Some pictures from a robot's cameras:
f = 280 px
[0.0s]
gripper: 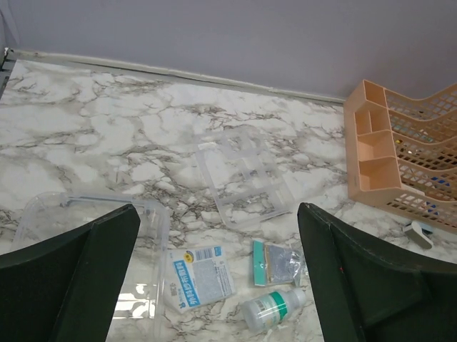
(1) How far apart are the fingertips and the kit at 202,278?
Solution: 32.4 cm
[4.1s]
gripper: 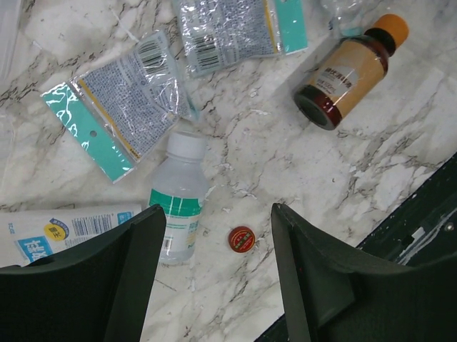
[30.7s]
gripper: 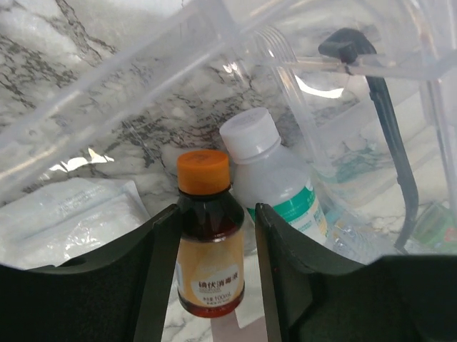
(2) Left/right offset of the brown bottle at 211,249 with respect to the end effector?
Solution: Left: 0.4 cm
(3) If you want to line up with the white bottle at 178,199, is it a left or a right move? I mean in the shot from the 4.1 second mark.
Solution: Left
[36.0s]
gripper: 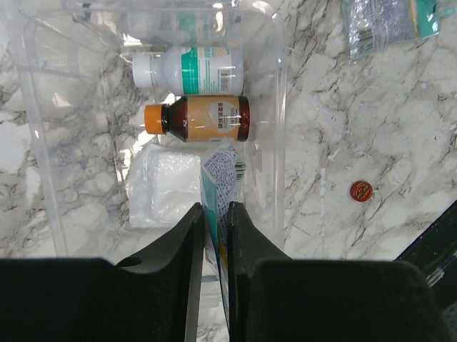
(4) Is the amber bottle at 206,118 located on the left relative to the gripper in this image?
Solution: Yes
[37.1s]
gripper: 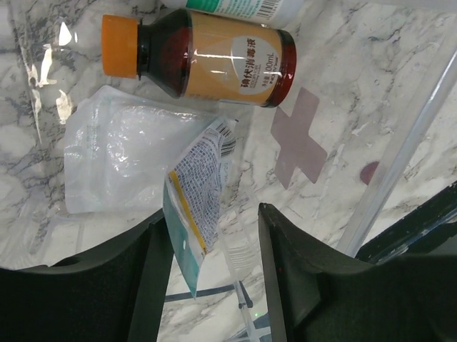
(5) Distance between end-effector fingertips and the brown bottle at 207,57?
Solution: 7.7 cm
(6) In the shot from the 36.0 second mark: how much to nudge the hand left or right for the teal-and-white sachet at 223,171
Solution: Right: 0.4 cm
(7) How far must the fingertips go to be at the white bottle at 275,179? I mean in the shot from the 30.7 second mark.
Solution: 3.4 cm
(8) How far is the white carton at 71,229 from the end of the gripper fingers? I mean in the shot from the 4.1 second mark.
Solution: 13.6 cm
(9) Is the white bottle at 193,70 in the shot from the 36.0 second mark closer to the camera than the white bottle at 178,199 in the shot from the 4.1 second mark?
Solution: No
